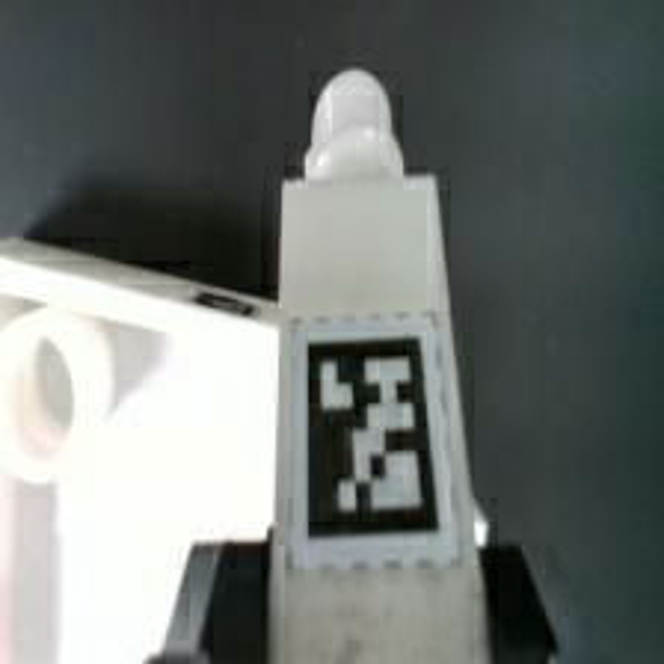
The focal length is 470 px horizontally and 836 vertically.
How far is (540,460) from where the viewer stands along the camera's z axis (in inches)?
8.08

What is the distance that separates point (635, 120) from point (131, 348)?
0.689 feet

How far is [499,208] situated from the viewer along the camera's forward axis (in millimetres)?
193

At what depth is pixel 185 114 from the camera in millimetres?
181

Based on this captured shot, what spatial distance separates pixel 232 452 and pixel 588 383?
15.2 centimetres

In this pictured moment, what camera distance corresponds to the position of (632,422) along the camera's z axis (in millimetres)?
207

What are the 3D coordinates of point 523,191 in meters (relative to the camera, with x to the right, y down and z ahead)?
(0.077, -0.031, 0.193)

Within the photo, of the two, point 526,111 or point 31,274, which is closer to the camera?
point 31,274

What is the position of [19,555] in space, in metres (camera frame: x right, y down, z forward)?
(-0.126, 0.051, 0.186)

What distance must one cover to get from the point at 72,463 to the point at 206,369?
0.180 ft

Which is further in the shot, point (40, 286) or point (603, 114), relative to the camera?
point (603, 114)

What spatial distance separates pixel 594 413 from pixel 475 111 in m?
0.09

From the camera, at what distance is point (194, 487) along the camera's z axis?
0.19m

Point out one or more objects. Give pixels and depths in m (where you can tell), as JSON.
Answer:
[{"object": "corner socket", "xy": [45, 386], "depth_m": 0.181}, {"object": "peg", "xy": [357, 123]}]

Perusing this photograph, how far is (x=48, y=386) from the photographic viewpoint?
0.18 m

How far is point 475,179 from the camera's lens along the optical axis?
191 mm

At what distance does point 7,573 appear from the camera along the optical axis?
0.612 feet

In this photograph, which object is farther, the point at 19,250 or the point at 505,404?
the point at 505,404
